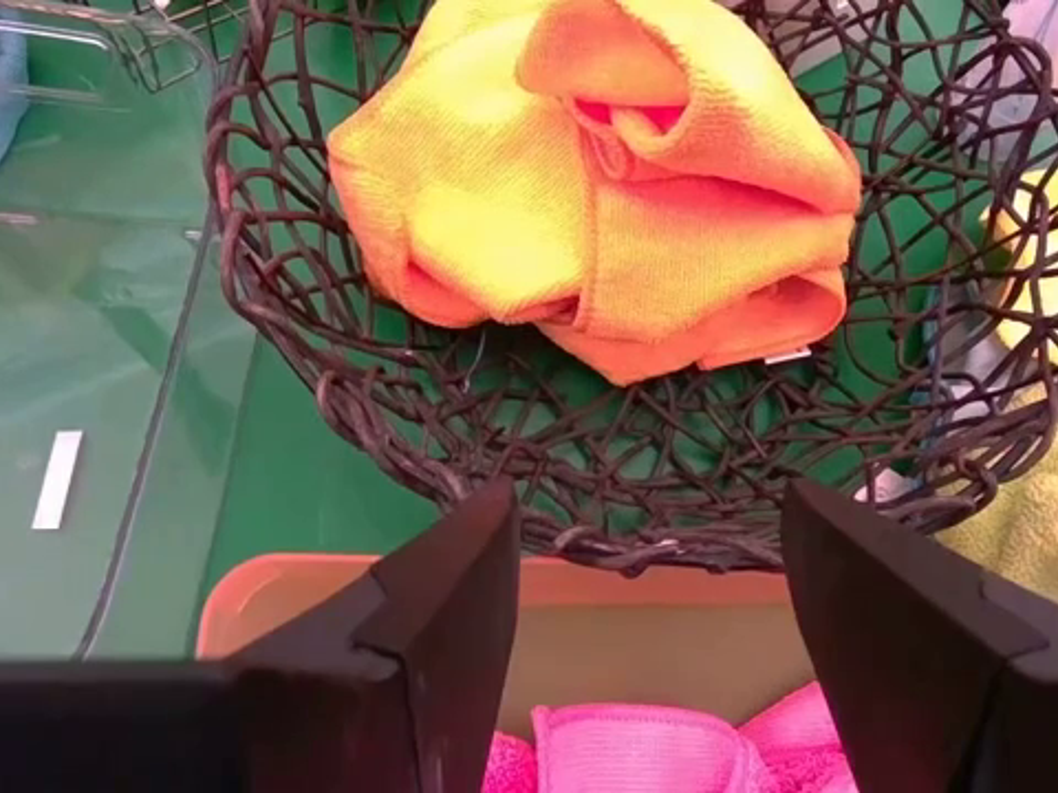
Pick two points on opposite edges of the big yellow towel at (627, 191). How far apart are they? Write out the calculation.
Actual span ≈ 20.7 cm
Edge pixels: (338, 191), (858, 191)
Span in pixels = 858 - 338 = 520 px
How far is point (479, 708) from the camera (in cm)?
8.0
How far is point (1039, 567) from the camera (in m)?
0.247
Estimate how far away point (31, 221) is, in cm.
32.8
